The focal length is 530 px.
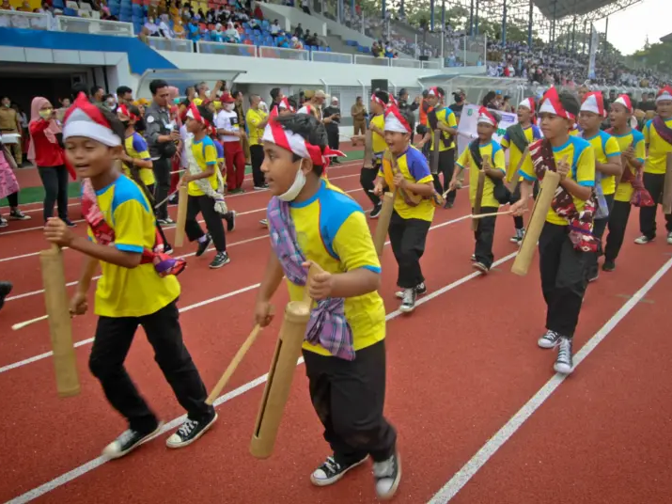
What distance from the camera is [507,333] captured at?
5162 millimetres

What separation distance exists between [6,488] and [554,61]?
64.9 metres

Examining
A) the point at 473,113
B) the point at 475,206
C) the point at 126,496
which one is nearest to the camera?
the point at 126,496

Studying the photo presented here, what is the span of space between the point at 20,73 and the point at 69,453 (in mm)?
19469

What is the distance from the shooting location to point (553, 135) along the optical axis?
4.20 m

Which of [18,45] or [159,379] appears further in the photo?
[18,45]

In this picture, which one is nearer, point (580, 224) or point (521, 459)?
point (521, 459)

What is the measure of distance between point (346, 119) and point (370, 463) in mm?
24694

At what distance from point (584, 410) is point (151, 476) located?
3.00 meters

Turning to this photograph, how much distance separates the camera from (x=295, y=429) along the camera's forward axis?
12.0 ft

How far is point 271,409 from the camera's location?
227 cm

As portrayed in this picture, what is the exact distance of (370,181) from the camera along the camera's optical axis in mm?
9809

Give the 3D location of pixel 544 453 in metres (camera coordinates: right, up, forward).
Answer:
(1.33, -1.29, 3.37)

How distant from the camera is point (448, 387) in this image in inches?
164

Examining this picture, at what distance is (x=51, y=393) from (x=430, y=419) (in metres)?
2.96

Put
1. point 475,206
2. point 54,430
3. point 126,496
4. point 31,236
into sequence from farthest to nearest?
point 31,236, point 475,206, point 54,430, point 126,496

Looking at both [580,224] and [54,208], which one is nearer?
[580,224]

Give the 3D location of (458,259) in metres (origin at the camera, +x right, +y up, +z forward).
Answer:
(1.77, -0.12, 7.64)

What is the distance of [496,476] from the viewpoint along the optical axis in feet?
10.4

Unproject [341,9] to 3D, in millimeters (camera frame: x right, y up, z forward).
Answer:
(400, 17222, 37623)

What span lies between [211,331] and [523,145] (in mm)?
4703

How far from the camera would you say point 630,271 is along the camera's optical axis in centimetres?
698

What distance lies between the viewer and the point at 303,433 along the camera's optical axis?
360cm
